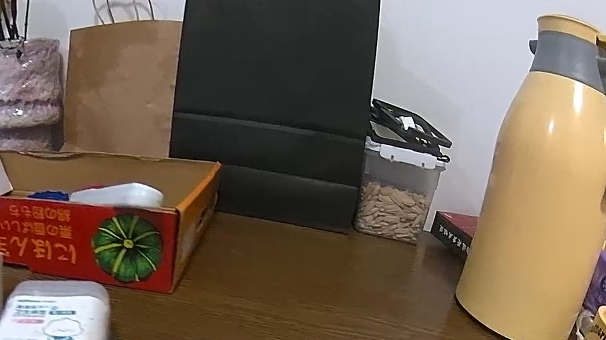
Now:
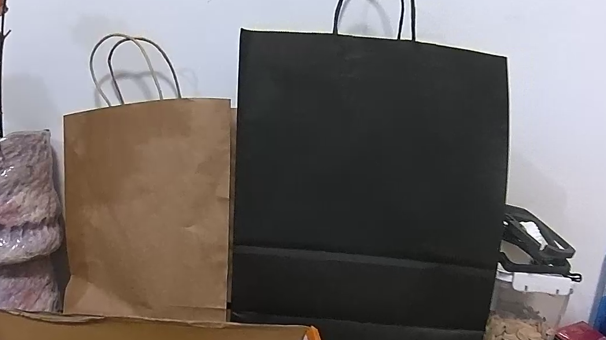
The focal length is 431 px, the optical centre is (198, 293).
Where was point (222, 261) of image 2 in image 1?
[168, 128]
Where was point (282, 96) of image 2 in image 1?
[213, 17]
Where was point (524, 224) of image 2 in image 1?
[402, 118]
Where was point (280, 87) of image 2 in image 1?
[212, 11]
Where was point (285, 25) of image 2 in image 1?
out of view
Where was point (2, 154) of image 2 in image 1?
[24, 52]
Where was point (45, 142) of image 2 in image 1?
[55, 47]
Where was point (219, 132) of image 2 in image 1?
[174, 42]
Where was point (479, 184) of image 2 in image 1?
[349, 77]
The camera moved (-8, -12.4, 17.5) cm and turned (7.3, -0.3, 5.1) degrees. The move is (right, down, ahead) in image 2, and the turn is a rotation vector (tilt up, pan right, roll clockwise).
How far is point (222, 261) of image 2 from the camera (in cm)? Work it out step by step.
In image 1: (168, 128)
Lens distortion: too large to triangulate
Depth ≈ 43.4 cm
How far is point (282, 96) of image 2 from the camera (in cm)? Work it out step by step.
In image 1: (213, 17)
Lens distortion: too large to triangulate
Depth ≈ 34.0 cm
